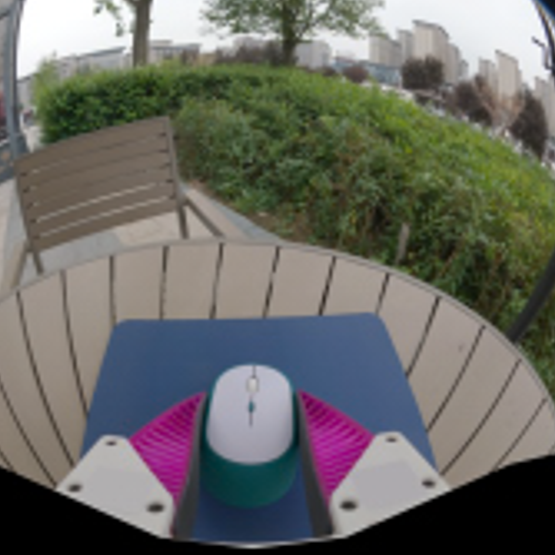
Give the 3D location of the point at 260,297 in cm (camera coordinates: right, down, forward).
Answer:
(-1.6, 2.0, 29.0)

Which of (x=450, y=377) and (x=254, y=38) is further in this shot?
(x=254, y=38)

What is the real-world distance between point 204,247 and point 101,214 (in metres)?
0.499

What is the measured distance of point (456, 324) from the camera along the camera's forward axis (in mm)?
282

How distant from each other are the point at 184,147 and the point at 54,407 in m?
2.463

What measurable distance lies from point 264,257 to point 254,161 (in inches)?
71.62

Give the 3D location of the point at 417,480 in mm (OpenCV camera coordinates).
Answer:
(46, 63, 66)

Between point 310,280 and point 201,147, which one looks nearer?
point 310,280

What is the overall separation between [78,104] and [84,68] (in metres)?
1.869

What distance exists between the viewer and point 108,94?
2.080 m

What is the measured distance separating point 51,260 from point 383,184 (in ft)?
6.698

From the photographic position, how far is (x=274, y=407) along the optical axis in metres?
0.131

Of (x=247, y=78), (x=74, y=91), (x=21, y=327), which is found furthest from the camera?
(x=247, y=78)

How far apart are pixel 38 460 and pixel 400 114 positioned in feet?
8.748

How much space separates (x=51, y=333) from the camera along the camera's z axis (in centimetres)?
21.9

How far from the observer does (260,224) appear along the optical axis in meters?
1.839

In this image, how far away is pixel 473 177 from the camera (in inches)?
44.22

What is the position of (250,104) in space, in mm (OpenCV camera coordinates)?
(-188, -1409, 2062)

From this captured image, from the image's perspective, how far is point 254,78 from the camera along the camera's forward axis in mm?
2711

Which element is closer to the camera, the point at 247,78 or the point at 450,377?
the point at 450,377

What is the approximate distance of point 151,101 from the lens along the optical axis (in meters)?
2.440

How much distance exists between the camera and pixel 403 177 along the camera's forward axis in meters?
1.396

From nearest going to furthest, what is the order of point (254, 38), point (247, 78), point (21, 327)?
point (21, 327) < point (247, 78) < point (254, 38)
